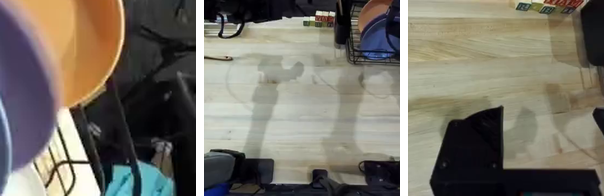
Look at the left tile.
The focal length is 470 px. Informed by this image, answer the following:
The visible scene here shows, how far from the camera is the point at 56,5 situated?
0.360 m

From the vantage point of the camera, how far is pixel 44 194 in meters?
0.453

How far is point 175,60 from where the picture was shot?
10.295 feet

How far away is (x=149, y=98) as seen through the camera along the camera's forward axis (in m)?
2.774

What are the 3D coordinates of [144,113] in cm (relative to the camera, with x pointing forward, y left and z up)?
(270.2, -25.7, -8.3)

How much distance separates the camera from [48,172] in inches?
21.30

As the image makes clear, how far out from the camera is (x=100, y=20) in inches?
13.78

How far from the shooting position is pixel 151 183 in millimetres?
2195

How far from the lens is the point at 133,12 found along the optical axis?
2.833 metres

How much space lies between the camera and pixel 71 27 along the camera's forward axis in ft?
1.202
